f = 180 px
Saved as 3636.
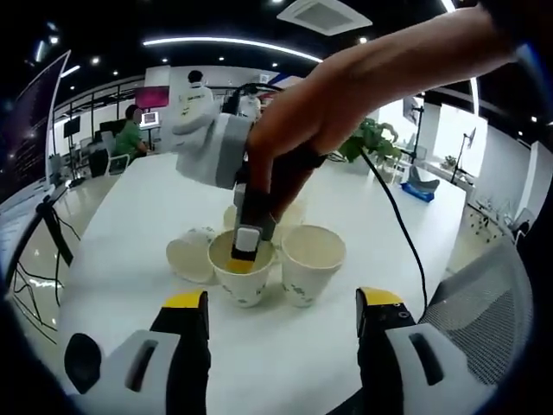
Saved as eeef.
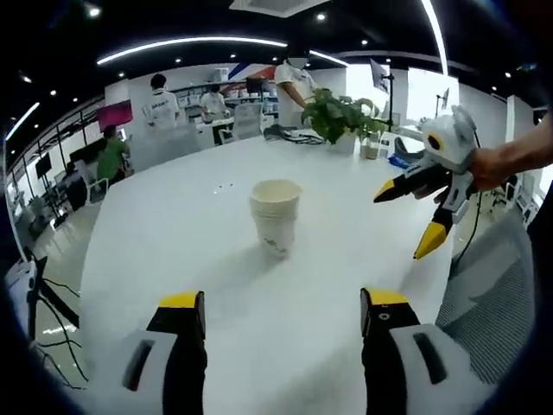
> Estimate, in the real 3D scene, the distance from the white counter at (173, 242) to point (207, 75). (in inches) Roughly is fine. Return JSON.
{"value_in": 201}
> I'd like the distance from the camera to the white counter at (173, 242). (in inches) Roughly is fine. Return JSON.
{"value_in": 13}
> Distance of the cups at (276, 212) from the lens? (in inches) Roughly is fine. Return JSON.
{"value_in": 10}
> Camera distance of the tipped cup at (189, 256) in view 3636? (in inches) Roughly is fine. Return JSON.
{"value_in": 8}
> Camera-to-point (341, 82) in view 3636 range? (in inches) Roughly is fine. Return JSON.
{"value_in": 4}
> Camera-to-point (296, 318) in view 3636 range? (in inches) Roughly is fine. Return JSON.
{"value_in": 8}
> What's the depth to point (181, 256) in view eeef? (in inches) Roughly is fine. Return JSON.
{"value_in": 12}
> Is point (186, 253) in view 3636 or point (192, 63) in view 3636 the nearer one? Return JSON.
{"value": "point (186, 253) in view 3636"}
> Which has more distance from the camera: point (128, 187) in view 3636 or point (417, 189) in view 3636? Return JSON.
{"value": "point (417, 189) in view 3636"}
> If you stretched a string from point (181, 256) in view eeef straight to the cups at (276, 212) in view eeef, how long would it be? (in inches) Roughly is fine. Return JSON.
{"value_in": 8}
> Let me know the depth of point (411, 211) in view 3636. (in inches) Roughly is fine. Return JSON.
{"value_in": 21}
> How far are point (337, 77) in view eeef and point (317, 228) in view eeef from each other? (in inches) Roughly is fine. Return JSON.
{"value_in": 245}
